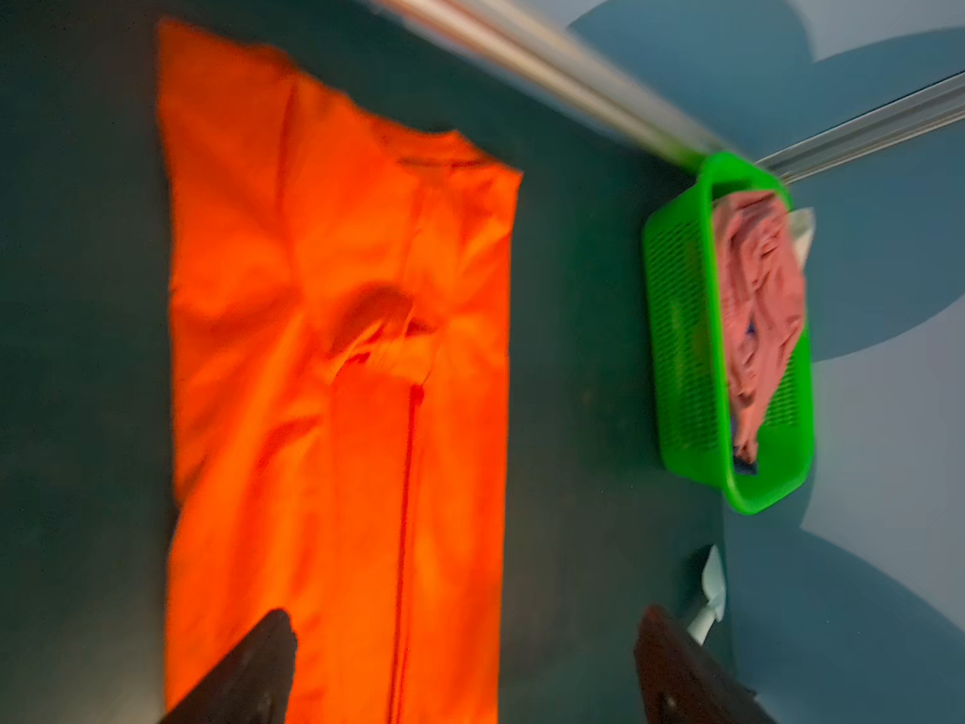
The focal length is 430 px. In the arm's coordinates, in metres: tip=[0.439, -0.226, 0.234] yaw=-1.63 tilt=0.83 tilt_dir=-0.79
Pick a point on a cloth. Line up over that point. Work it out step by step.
Cloth: pixel (341, 220)
Going straight down, the gripper lands at: (252, 488)
Offset right in the picture ≈ 0.048 m
Offset up in the picture ≈ 0.172 m
Picture right, in the arm's axes = (cos(yaw), sin(yaw)) = (cos(-1.63), sin(-1.63)) = (-0.059, -0.998)
Picture up, in the arm's axes = (-sin(yaw), cos(yaw)) = (0.998, -0.059)
Move = offset right * picture right + offset up * picture up = 0.048 * (-0.059, -0.998) + 0.172 * (0.998, -0.059) = (0.169, -0.058) m
Target = tip + move = (0.439, -0.226) + (0.169, -0.058) = (0.608, -0.284) m
Distance to move = sqrt(0.169^2 + (-0.058)^2) = 0.179 m
Lined up before moving (within 0.02 m)? 0.179 >= 0.02, so no
